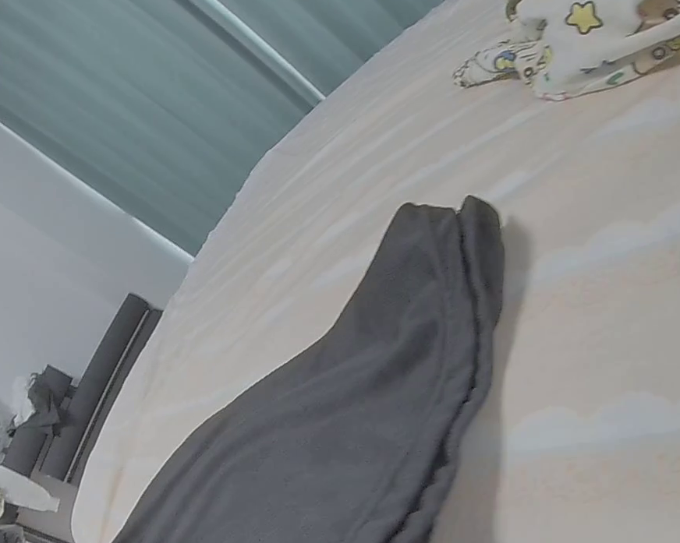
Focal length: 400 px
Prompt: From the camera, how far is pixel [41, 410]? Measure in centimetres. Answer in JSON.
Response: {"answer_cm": 188}

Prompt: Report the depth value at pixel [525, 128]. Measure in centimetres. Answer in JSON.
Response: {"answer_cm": 25}

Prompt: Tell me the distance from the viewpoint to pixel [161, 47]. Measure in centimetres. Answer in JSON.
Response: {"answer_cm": 176}

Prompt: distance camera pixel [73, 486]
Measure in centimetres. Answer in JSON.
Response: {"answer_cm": 186}

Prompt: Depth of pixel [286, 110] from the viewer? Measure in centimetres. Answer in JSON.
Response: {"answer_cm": 188}

